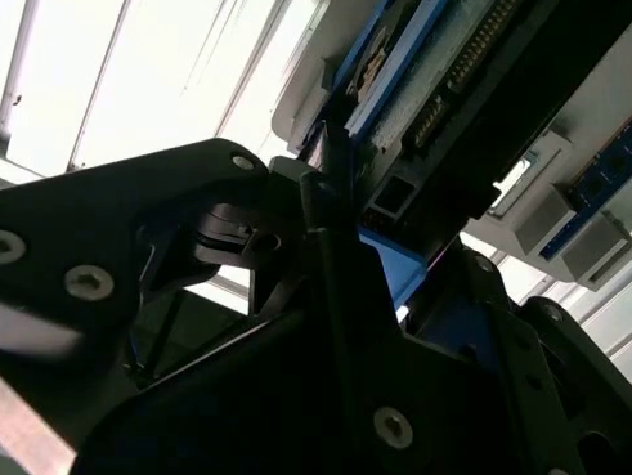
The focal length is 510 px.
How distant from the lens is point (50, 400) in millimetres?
64

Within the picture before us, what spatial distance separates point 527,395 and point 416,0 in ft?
0.402

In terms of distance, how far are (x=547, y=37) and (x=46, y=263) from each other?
0.090 m

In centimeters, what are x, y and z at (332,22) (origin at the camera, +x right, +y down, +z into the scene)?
(0.8, -9.9, 22.9)

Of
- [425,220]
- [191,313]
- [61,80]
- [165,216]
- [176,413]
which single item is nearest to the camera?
[176,413]

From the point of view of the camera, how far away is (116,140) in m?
0.279

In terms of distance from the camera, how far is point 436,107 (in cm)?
10.6

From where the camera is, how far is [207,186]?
3.84 inches

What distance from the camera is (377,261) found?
9.4cm

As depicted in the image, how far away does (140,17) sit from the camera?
24.0cm

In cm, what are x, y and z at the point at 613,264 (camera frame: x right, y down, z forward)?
(16.1, 1.5, 26.9)

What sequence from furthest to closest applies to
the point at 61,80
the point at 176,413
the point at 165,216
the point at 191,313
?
the point at 191,313, the point at 61,80, the point at 165,216, the point at 176,413

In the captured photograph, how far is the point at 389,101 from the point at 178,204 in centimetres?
6.7

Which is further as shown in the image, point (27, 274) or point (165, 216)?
point (165, 216)

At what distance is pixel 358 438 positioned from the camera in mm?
62

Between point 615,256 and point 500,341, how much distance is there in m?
0.218

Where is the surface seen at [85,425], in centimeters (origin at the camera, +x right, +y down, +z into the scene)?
(-2.8, 2.2, 6.4)

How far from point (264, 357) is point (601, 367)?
0.073 metres

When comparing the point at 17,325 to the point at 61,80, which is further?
the point at 61,80

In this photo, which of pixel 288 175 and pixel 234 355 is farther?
pixel 288 175

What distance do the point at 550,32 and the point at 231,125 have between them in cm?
20.1

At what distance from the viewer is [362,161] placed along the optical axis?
0.131 m

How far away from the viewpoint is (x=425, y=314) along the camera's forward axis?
0.404 ft
